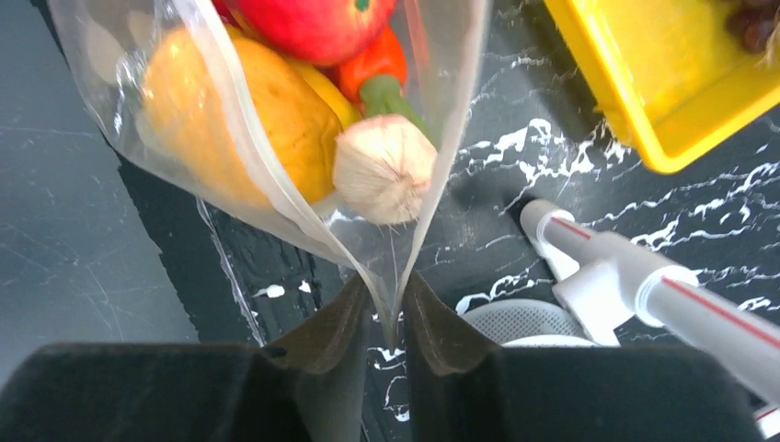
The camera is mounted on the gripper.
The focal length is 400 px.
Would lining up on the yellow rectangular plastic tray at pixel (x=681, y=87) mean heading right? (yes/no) yes
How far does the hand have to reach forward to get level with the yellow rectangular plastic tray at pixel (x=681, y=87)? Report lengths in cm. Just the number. 22.8
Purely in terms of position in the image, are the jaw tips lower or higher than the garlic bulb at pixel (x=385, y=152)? lower
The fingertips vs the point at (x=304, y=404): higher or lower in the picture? higher
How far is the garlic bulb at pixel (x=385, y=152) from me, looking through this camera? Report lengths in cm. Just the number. 15.3
